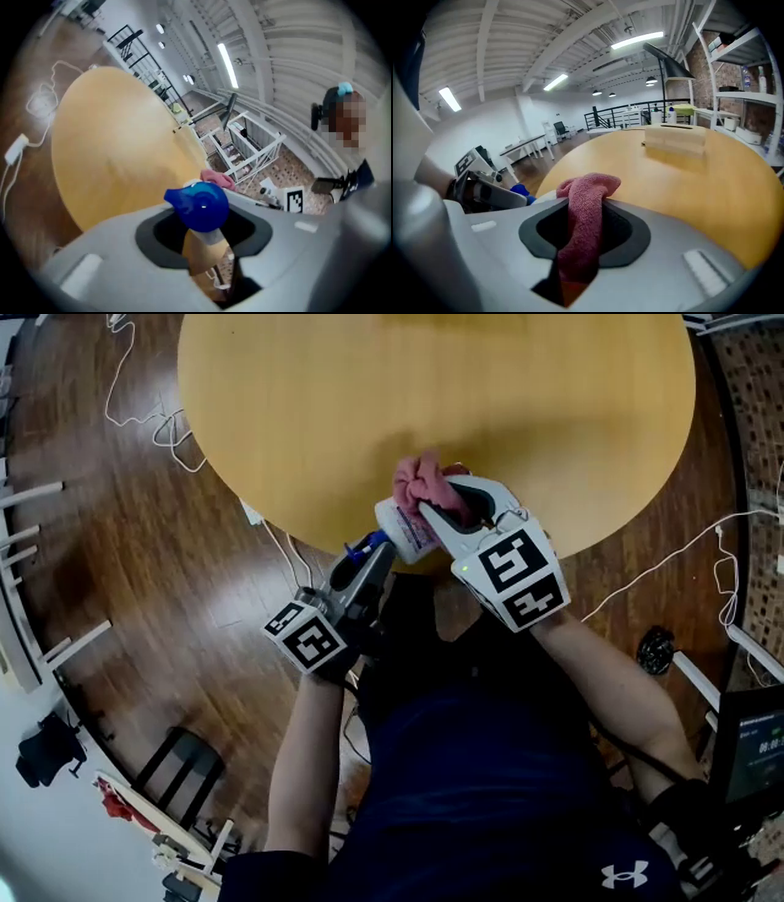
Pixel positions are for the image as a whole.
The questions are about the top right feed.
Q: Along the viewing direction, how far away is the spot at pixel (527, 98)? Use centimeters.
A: The spot at pixel (527, 98) sits about 284.1 cm away.
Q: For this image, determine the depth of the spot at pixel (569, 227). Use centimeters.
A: Depth: 7.9 cm.
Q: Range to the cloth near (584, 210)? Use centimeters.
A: Roughly 7.7 cm.
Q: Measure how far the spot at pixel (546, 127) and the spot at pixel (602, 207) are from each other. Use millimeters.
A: They're about 3988 mm apart.
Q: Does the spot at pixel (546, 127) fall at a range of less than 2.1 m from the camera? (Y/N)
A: N.
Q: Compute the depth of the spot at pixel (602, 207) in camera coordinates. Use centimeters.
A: It's about 8.4 cm away.
